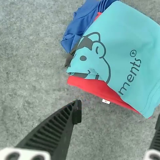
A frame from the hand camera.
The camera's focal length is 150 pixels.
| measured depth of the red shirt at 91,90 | 249 mm |
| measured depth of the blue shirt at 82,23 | 306 mm |
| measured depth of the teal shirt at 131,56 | 240 mm |
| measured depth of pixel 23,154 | 73 mm |
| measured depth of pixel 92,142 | 299 mm |
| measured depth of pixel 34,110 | 312 mm |
